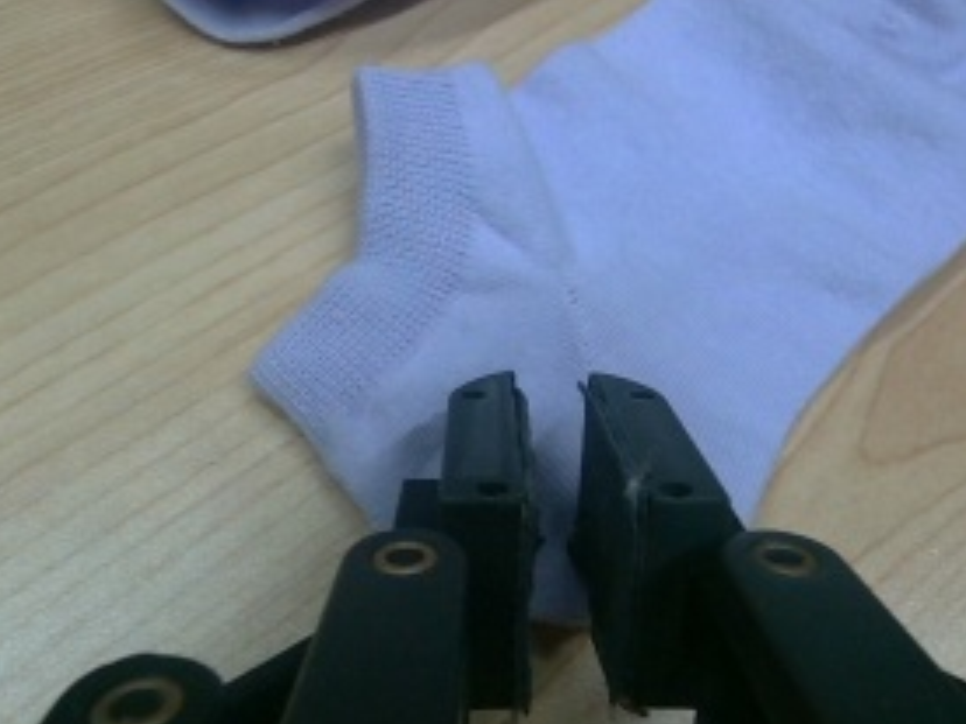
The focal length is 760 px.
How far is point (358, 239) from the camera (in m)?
0.123
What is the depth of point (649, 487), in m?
0.072
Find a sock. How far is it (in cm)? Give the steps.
Position in the image: (663, 218)
Endpoints: (471, 67), (836, 361)
Apparent span = sqrt((836 - 471)^2 + (361 - 67)^2) = 469 px
Real span ≈ 8.1 cm
Depth = focal length * real span / apparent span = 760 * 8.1 / 469 = 13.1 cm
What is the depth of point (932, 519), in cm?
11.6
